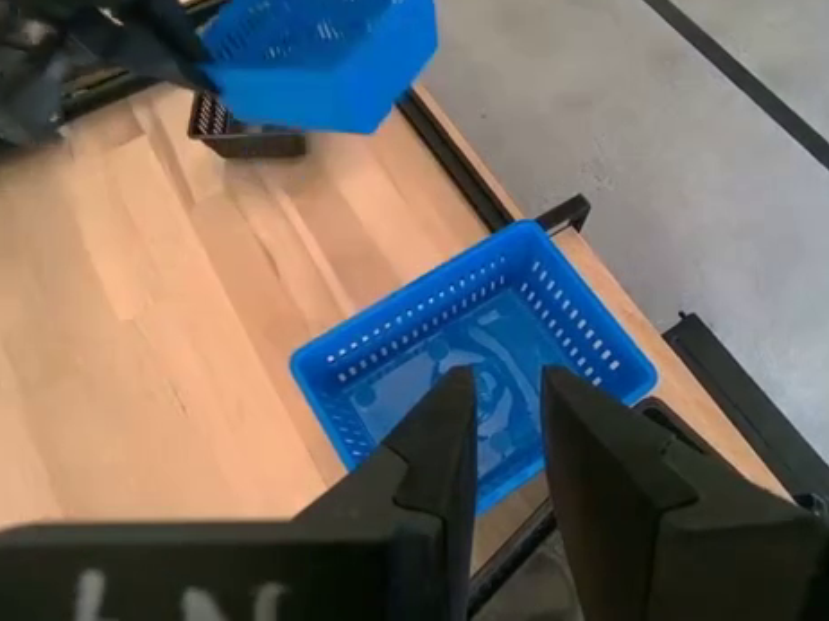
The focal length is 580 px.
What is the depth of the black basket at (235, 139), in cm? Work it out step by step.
Physical size ~ 10.1 cm
Opposite edges: (191, 115), (292, 156)
Size in the image = sqrt((292 - 191)**2 + (156 - 115)**2) = 109 px
Depth = focal length * physical size / size in the image = 580 * 10.1 / 109 = 53.7 cm
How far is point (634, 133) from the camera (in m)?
1.58
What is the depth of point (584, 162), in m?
1.55
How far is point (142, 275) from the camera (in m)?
0.55
